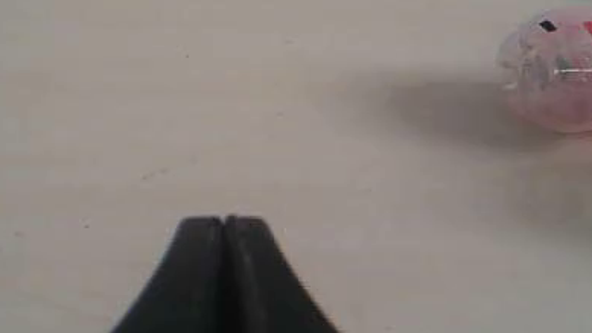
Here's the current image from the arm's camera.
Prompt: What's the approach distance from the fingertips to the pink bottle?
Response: 25.6 cm

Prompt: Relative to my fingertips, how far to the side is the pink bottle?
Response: 18.1 cm to the right

